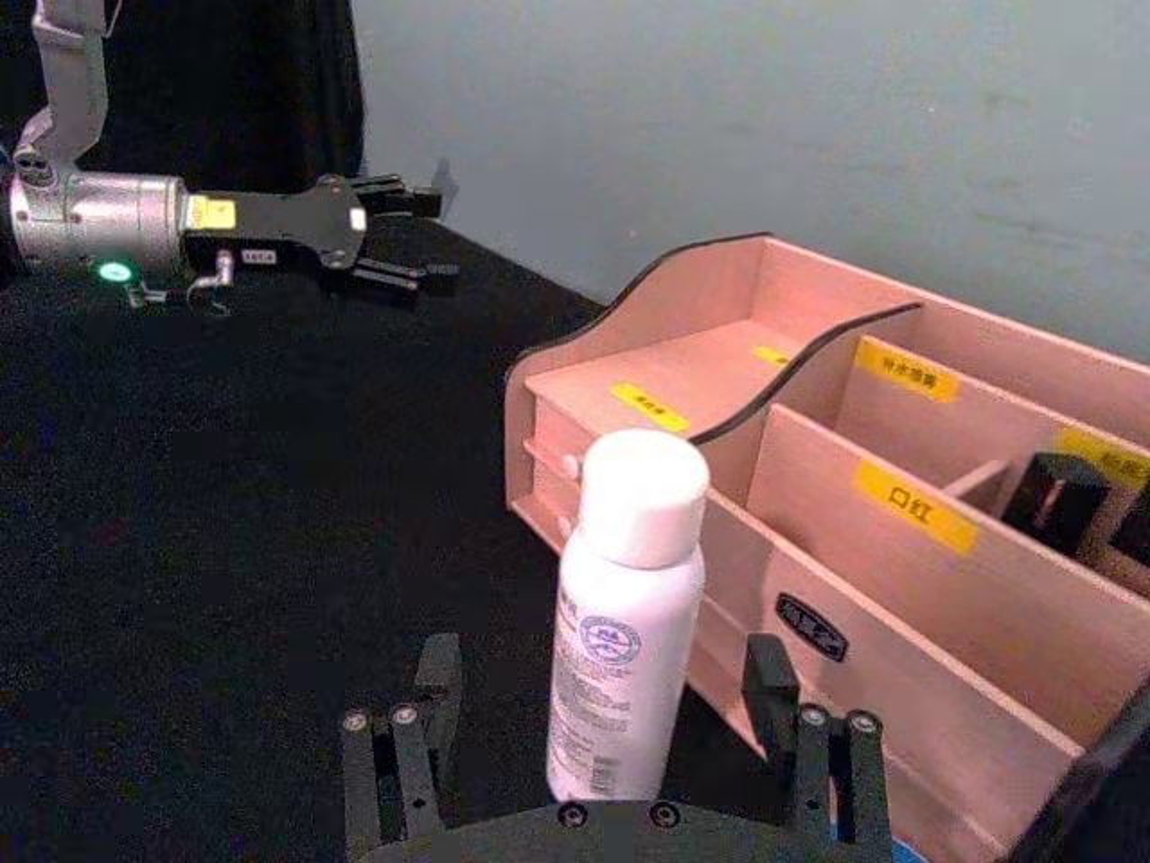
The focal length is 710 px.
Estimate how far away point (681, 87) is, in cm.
54.7
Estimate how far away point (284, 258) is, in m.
0.404
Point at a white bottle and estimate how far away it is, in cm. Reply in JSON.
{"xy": [633, 558], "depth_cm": 19.4}
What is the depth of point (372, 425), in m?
0.483
